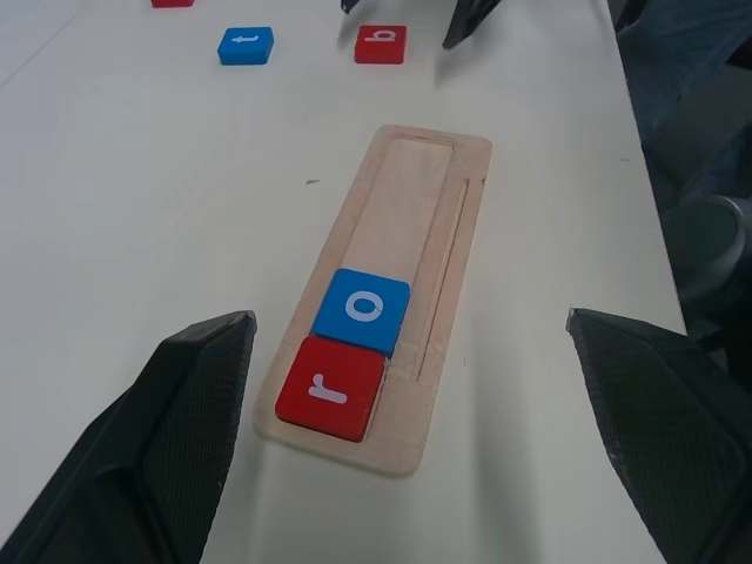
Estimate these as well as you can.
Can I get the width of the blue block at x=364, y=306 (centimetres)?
Looks like 2.8 cm.
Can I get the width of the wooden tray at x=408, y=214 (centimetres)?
Looks like 5.3 cm.
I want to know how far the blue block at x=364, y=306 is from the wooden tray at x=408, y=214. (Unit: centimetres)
5.2 cm or so.
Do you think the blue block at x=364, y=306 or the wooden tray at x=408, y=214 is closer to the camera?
I'd say the blue block.
